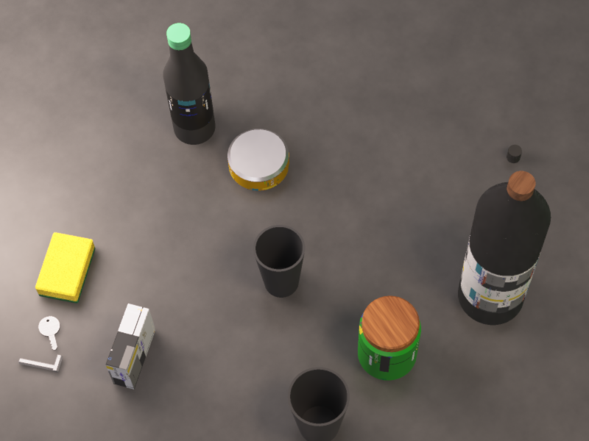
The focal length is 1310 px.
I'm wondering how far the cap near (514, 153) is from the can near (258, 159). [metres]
A straight line from the can near (258, 159) to the cap near (514, 153) would be 0.35 m long.
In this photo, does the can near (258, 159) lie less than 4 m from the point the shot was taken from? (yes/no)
Yes
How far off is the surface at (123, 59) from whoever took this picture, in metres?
The camera depth at the surface at (123, 59) is 1.93 m.
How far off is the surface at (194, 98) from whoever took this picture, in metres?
The camera's distance to the surface at (194, 98) comes out to 1.76 m.
